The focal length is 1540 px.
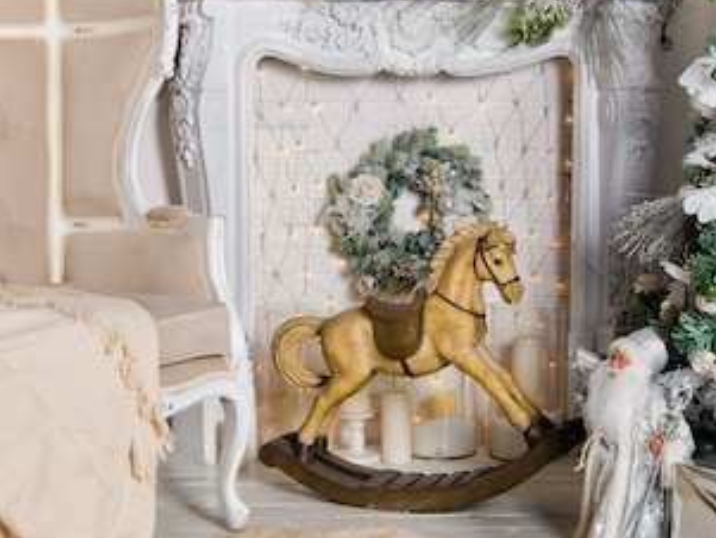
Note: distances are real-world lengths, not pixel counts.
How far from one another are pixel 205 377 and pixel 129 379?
33cm

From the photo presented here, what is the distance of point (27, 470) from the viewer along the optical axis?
9.64 ft

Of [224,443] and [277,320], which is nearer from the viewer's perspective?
[224,443]

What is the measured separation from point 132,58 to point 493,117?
1.05 m

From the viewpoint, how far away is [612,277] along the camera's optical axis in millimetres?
4128

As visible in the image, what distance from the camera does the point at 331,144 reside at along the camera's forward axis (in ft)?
14.0

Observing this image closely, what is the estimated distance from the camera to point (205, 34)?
4.00m

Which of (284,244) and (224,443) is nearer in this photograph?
(224,443)

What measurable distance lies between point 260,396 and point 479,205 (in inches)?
31.7

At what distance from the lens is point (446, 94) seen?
13.8ft

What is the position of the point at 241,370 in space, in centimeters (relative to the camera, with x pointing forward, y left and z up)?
(357, 27, -23)

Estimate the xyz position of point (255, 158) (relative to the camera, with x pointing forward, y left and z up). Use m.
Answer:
(4.25, 0.28, 0.31)

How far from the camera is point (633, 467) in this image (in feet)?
10.5

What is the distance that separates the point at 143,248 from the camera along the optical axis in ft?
12.0

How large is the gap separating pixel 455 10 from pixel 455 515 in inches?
51.7

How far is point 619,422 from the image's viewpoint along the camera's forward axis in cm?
318

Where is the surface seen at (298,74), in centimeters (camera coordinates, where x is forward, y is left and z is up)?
(422, 16, 53)

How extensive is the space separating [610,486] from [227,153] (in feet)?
4.75

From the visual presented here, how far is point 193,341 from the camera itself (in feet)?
11.0

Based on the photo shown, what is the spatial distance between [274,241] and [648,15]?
119 centimetres
